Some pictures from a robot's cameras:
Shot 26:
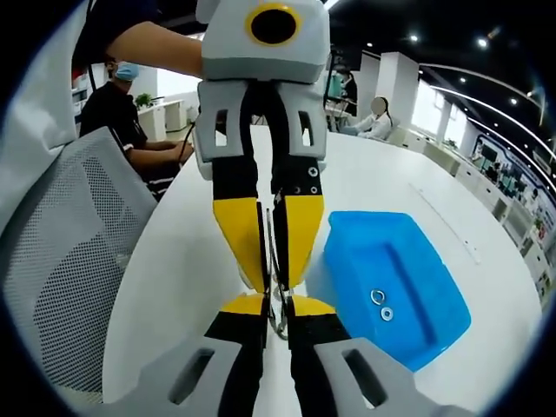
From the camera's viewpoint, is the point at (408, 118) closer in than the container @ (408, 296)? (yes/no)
no
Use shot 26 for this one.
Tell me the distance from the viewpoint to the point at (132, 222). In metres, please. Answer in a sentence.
The camera is separated from the point at (132, 222) by 0.219 m.
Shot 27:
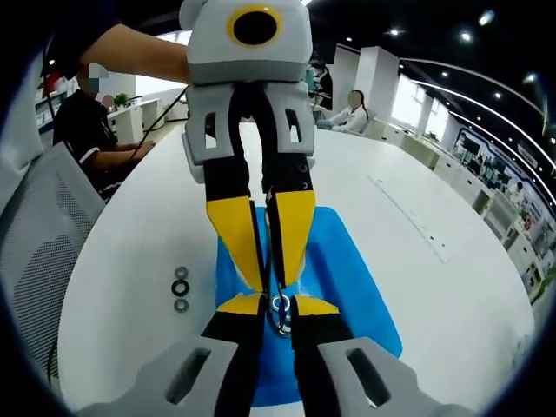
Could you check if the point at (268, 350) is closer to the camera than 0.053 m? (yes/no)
no
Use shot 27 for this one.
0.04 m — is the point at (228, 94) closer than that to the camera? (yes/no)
no
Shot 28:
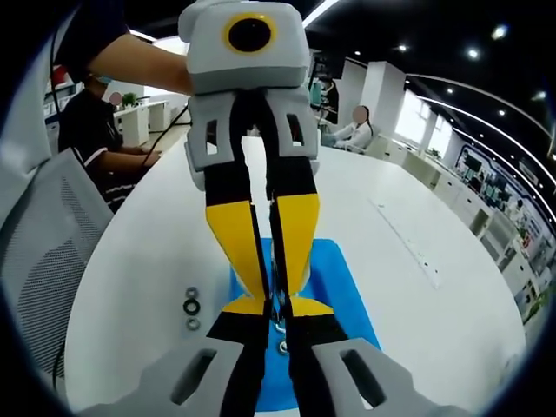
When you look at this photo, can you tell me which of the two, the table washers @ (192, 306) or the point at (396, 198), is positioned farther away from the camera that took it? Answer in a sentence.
Comparing the table washers @ (192, 306) with the point at (396, 198), the object at greater depth is the point at (396, 198).
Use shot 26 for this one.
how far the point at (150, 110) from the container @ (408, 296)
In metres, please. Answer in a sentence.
The segment joining the point at (150, 110) and the container @ (408, 296) has a length of 3.619 m.
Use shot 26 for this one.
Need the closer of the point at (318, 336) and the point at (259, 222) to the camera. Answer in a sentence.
Out of the point at (318, 336) and the point at (259, 222), closest to the camera is the point at (318, 336).
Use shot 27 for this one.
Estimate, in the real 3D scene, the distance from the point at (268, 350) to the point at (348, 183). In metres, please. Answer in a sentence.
The distance from the point at (268, 350) to the point at (348, 183) is 0.349 m.
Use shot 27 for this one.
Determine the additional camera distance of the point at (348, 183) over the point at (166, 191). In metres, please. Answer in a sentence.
How much farther the point at (348, 183) is than the point at (166, 191) from the camera: 0.102 m.
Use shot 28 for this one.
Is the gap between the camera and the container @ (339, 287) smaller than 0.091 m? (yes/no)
no
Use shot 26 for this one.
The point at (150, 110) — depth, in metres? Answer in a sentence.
The point at (150, 110) lies at roughly 2.194 m from the camera.
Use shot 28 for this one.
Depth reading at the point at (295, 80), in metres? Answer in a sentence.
Seen from the camera, the point at (295, 80) lies at a depth of 0.102 m.
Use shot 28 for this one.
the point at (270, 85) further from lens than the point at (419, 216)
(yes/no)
no
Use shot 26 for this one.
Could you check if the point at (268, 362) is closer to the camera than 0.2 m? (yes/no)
yes
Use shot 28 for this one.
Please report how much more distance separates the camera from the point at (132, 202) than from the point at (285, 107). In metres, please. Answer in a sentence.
From the camera, the point at (132, 202) is more distant than the point at (285, 107) by 0.173 m.
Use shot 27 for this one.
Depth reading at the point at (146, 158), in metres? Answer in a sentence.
From the lens, the point at (146, 158) is about 0.377 m away.
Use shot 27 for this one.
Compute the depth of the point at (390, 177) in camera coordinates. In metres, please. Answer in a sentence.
The distance from the camera to the point at (390, 177) is 0.459 m.
